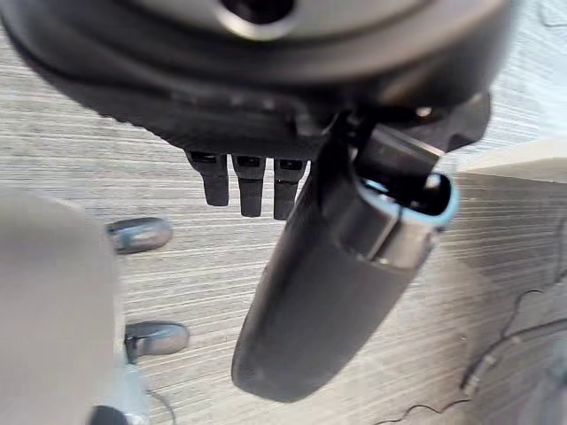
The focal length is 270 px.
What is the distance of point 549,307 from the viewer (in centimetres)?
114.9

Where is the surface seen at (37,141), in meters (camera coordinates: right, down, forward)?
(-0.437, -0.139, 0.452)

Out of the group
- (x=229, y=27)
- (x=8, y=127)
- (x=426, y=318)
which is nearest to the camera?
(x=229, y=27)

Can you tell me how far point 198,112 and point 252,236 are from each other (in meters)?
0.564

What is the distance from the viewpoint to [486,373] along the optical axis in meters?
0.968

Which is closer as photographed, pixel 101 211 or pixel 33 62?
pixel 33 62

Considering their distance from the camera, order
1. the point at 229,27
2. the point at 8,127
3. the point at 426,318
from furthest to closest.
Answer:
the point at 426,318, the point at 8,127, the point at 229,27

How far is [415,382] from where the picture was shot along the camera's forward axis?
838mm

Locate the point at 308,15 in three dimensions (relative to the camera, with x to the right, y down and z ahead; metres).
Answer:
(0.002, -0.030, 0.039)

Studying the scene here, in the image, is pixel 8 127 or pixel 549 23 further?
pixel 549 23

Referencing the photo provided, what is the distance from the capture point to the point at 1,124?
16.98 inches

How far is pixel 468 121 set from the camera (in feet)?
0.177

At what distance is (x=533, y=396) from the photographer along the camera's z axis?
113.5cm

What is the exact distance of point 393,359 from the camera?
2.618 ft

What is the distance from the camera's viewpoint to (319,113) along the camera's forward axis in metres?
0.055

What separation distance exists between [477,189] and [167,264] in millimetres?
962

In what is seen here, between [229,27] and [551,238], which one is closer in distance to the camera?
[229,27]

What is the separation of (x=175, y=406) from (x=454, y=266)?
86.5cm

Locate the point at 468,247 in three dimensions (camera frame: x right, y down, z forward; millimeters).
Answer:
(577, 81, 908)

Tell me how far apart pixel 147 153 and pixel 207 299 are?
0.319 m

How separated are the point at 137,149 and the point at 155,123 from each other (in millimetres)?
539

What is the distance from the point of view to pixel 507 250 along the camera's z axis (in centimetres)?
100.1

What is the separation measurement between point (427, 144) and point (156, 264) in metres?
0.578
